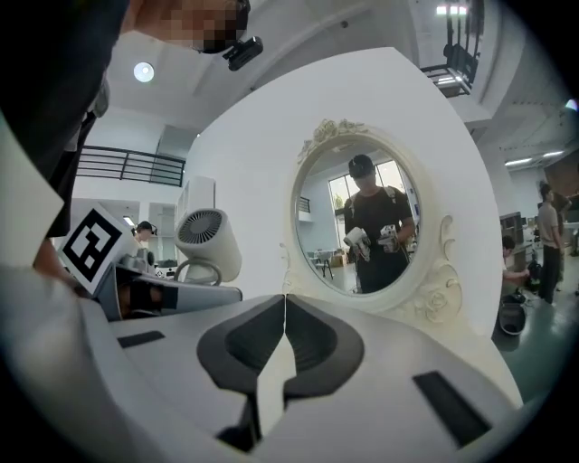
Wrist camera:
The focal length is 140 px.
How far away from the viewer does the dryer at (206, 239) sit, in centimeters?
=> 13.2
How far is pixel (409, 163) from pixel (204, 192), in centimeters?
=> 146.8
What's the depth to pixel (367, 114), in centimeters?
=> 36.5
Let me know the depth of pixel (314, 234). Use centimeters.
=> 54.8
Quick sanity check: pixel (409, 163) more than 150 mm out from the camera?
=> yes
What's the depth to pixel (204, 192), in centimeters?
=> 117.6
